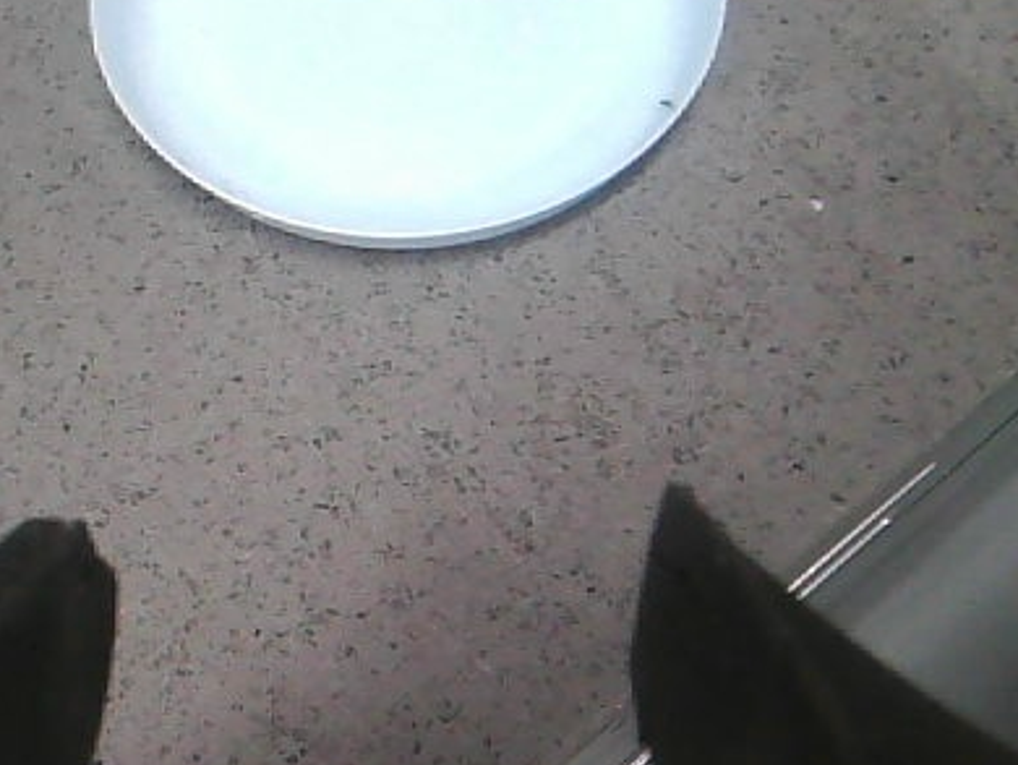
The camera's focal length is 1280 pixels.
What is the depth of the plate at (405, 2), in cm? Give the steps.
True size ≈ 18.2 cm
Endpoints: (90, 2), (724, 2)
Size in the image = 724 − 90 = 634 px
Depth = focal length × true size / size in the image = 1280 × 18.2 / 634 = 36.7 cm
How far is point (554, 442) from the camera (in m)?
0.318
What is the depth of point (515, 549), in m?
0.305
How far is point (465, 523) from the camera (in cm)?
30.9
